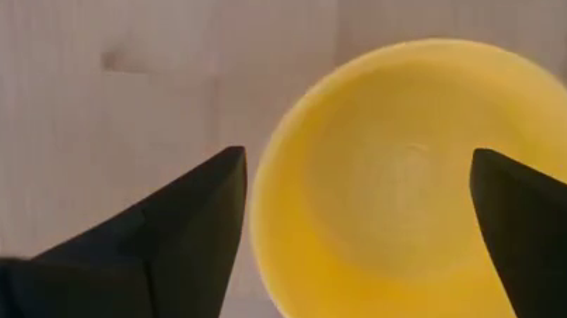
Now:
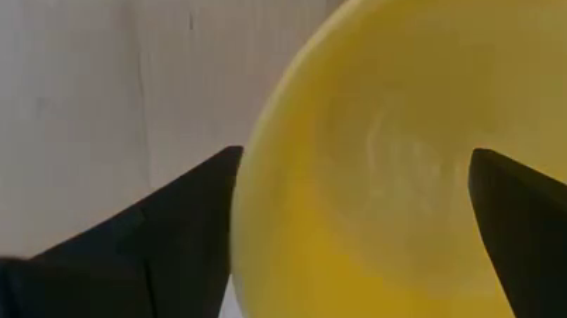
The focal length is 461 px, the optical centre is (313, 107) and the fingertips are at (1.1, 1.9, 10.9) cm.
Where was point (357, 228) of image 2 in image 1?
[348, 239]
